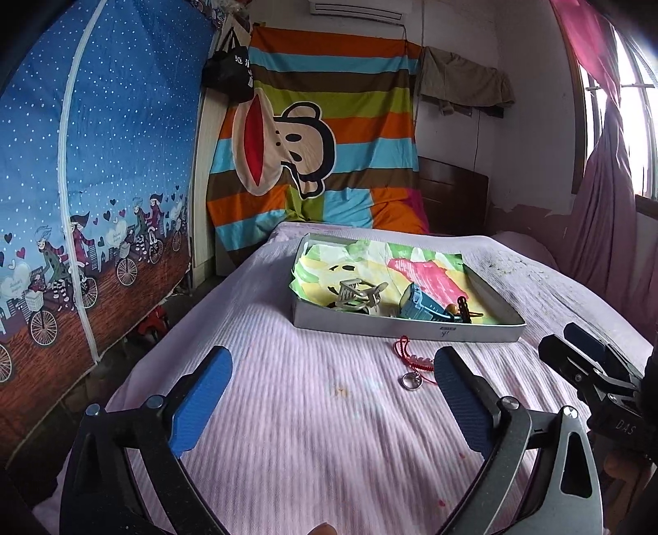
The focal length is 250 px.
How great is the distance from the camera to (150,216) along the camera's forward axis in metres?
0.692

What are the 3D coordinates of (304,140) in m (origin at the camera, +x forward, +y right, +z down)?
(1.381, -0.159, -0.840)

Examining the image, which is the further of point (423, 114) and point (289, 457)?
point (423, 114)

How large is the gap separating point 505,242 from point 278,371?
4.386ft

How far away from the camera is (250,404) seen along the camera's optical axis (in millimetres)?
159

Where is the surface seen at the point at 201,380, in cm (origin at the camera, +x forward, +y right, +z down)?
(7.8, -4.7, 3.8)

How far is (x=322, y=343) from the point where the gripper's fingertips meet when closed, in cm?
12.4

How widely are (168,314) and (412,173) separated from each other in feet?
5.372

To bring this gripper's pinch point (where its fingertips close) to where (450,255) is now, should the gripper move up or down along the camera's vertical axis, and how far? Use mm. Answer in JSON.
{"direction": "up", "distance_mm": 83}

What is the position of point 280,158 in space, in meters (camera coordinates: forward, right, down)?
(1.284, -0.281, -0.666)

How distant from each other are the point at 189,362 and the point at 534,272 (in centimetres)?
72.0

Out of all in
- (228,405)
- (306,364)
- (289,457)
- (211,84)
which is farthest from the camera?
(211,84)

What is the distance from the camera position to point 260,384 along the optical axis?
17.8 cm

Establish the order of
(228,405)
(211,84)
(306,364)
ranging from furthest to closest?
(211,84) > (306,364) > (228,405)

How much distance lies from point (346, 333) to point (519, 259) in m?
0.589

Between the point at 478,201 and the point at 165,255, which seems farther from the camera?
the point at 478,201

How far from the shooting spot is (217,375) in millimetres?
92

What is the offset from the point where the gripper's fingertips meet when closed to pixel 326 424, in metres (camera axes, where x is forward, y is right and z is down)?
(0.031, -0.003, 0.072)

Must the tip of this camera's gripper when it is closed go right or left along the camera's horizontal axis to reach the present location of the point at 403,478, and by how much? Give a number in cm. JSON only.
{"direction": "right", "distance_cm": 5.0}

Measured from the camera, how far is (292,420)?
0.156 meters

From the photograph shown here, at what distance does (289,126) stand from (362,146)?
47.4cm

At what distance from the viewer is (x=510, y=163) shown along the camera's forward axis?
1.365 metres

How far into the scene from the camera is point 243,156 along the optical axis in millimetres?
1221

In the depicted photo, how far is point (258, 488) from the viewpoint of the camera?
10.3 centimetres

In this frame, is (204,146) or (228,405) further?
(204,146)

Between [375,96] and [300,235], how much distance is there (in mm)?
1166

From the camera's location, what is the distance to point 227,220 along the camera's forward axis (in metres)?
1.272
